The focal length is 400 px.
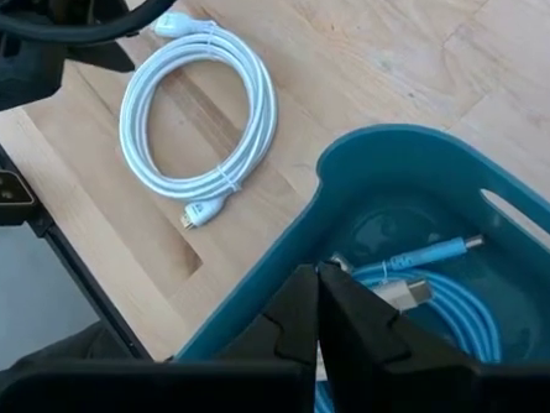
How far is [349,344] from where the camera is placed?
7.3cm

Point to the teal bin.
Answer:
(434, 183)

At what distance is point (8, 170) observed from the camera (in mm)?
387

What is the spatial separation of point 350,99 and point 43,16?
19.2 cm

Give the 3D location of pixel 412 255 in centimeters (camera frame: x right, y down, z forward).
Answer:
(8.7, 3.1, 25.2)

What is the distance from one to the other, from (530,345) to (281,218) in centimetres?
18.0

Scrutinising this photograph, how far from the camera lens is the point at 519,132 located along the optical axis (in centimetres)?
25.3

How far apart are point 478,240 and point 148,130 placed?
26.6 cm

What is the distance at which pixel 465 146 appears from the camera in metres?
0.149

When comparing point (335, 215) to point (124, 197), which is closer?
point (335, 215)

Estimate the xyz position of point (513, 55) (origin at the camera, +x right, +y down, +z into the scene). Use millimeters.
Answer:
(154, -98, 256)

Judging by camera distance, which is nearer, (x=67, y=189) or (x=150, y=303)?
(x=150, y=303)

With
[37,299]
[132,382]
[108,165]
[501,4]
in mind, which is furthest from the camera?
[37,299]

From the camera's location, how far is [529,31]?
254 mm

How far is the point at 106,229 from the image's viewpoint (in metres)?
0.351

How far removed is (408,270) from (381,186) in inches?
2.27

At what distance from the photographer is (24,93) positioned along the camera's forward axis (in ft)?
0.608

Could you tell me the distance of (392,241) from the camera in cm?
27.0
